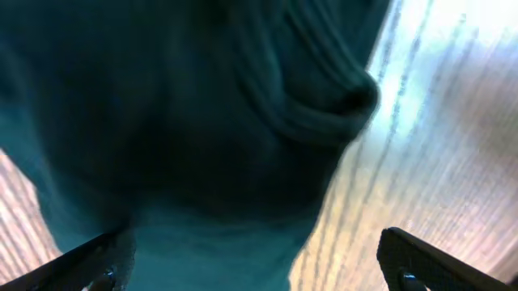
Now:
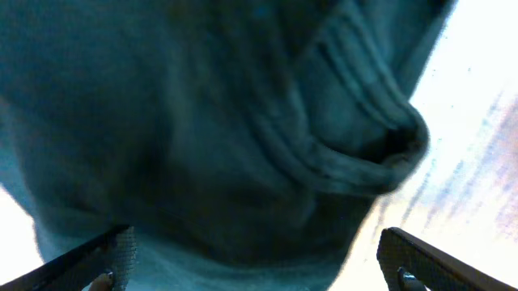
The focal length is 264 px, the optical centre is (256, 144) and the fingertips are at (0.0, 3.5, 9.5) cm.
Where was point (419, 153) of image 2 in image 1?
[371, 106]
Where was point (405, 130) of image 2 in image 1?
[359, 90]
